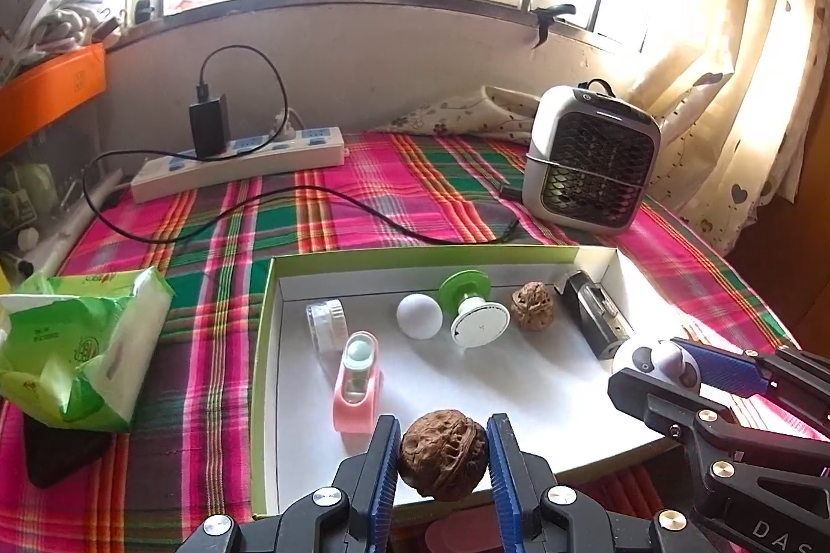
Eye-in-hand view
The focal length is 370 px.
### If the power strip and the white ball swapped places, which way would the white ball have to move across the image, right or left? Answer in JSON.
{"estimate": "left"}

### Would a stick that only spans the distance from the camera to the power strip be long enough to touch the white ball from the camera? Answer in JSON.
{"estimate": "yes"}

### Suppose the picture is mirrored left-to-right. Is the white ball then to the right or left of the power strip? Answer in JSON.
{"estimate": "left"}

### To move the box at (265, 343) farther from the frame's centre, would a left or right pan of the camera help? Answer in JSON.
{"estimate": "right"}

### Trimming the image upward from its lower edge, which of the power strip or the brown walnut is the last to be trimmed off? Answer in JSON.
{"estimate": "the power strip"}

